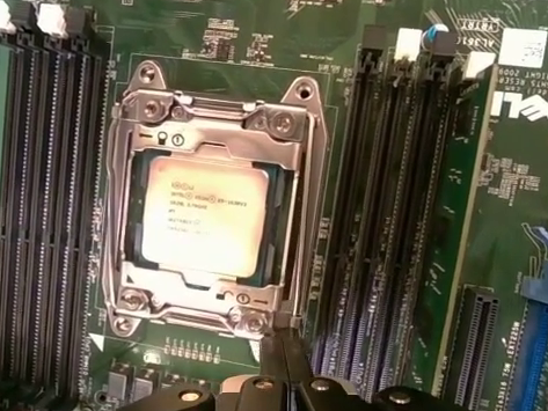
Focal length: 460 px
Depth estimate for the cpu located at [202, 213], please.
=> Its depth is about 6.1 inches.
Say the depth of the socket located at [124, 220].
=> The depth is 6.3 inches.
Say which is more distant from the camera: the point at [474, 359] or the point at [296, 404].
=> The point at [474, 359] is deeper.
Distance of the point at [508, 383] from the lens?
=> It's 6.2 inches away.
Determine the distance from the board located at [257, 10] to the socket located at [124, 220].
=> Straight line: 3.4 inches.
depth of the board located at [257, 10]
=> The depth is 6.1 inches.
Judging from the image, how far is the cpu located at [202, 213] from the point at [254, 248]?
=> They're about 0.8 inches apart.
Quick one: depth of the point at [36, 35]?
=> Roughly 5.9 inches from the viewpoint.
